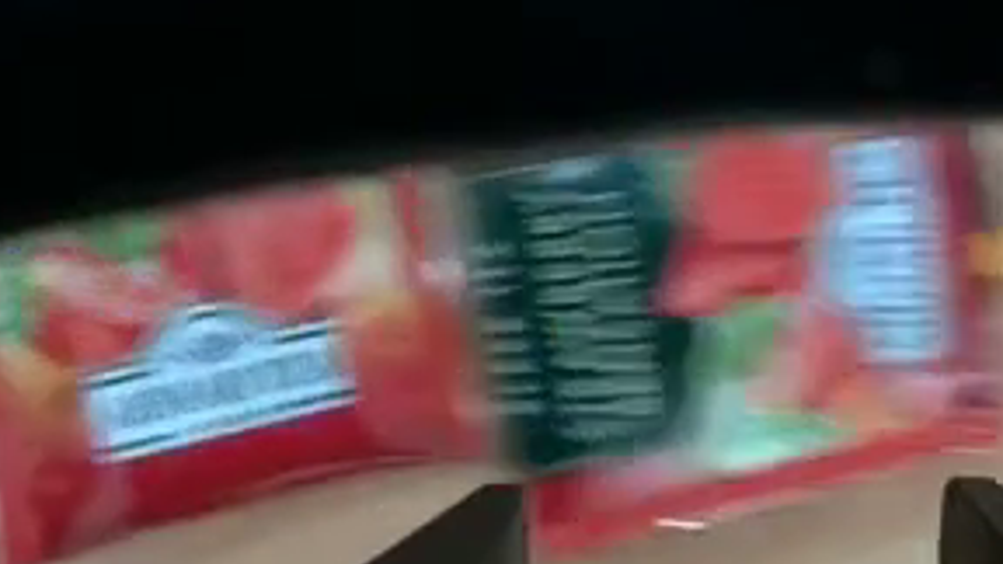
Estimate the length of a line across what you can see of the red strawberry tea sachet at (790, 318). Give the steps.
Physical span ≈ 8.4 cm
Opposite edges: (490, 368), (995, 284)
Span in pixels = √((995 - 490)² + (368 - 284)²) = 512 px
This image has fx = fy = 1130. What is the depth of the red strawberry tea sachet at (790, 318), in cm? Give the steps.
Distance = focal length × physical span / span in pixels = 1130 × 8.4 / 512 = 18.5 cm
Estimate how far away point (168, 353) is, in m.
0.160
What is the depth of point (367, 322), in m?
0.165
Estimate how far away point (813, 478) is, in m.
0.180
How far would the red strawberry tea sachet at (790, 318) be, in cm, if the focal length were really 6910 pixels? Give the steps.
Distance = focal length × physical span / span in pixels = 6910 × 8.4 / 512 = 113.4 cm
